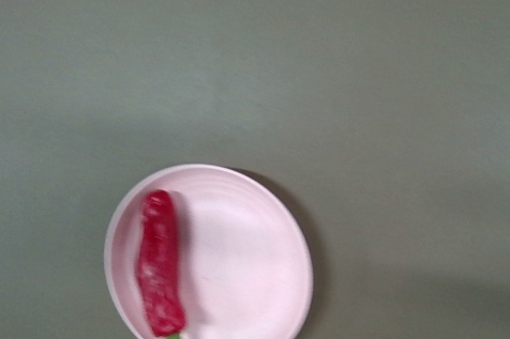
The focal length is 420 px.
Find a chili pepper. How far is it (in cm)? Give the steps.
Pixel: (160, 265)
Opposite edges: (139, 288), (178, 283)
Apparent size = sqrt((178 - 139)^2 + (288 - 283)^2) = 39 px
Physical size ≈ 3.5 cm
Depth = focal length * physical size / apparent size = 420 * 3.5 / 39 = 37.7 cm
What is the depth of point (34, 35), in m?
0.393
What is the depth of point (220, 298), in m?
0.399
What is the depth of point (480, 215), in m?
0.349
